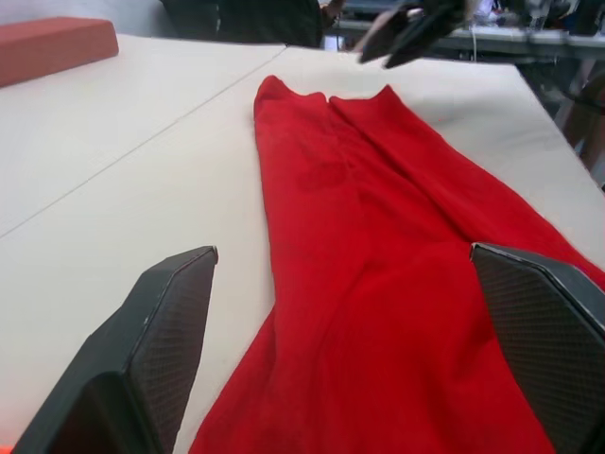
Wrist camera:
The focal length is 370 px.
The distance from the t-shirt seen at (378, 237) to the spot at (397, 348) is 8 centimetres.
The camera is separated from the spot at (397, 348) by 17 centimetres.
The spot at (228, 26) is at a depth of 90 centimetres.
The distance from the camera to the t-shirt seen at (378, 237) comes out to 23 centimetres.
